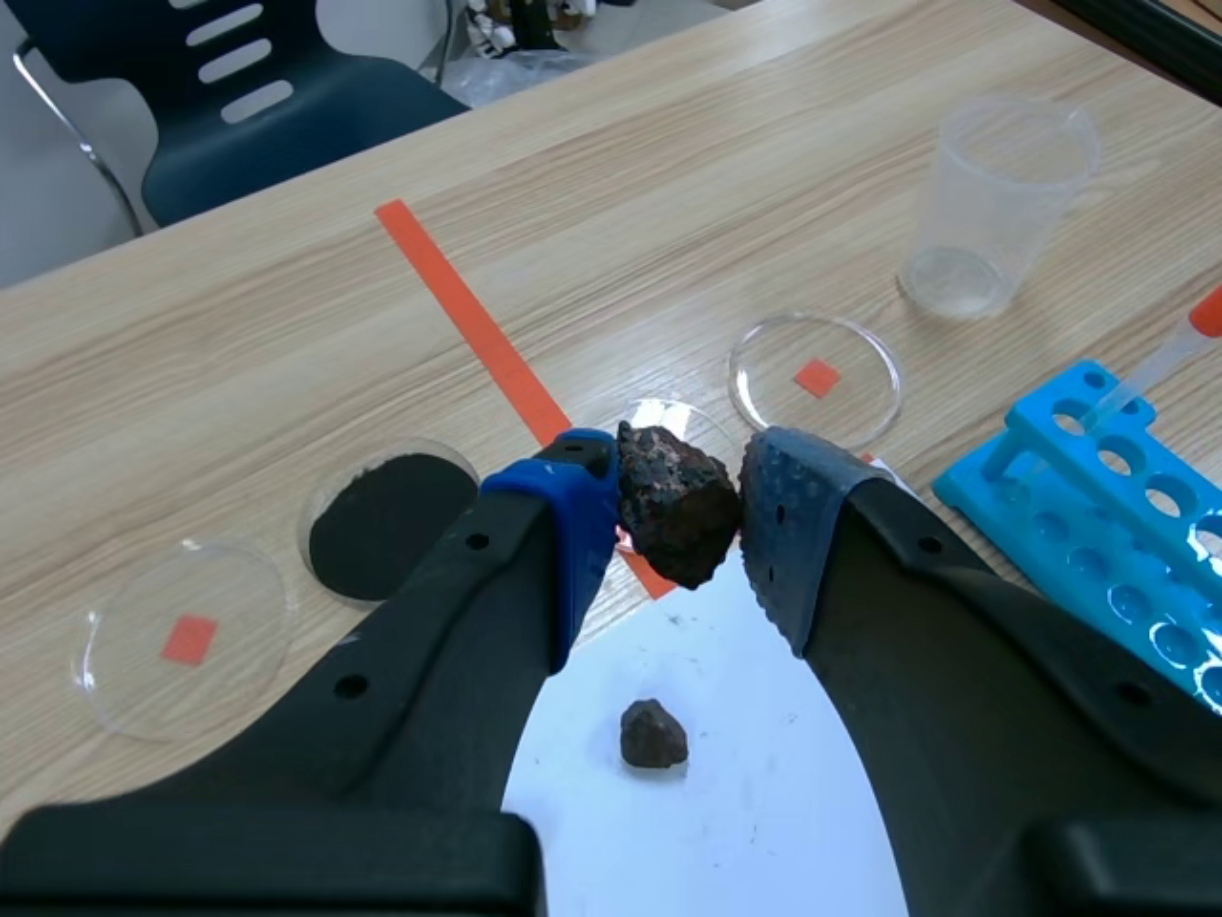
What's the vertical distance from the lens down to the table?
319 mm.
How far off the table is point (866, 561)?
224 mm.
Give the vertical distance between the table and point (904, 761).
214 mm.
